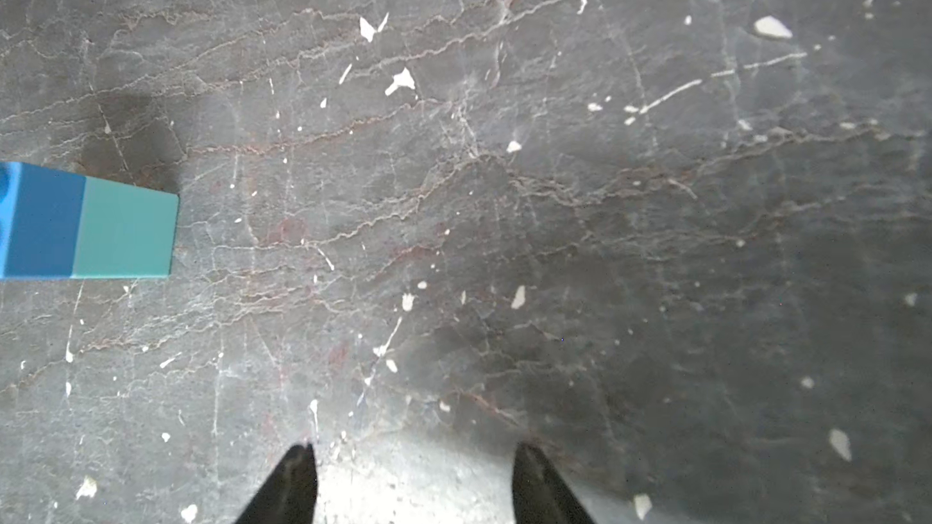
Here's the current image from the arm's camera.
width of the small green square brick at column 127, row 229? Answer in mm.
Roughly 33 mm.
what is distance of the small green square brick at column 127, row 229 to the camera
Answer in mm.
Roughly 155 mm.
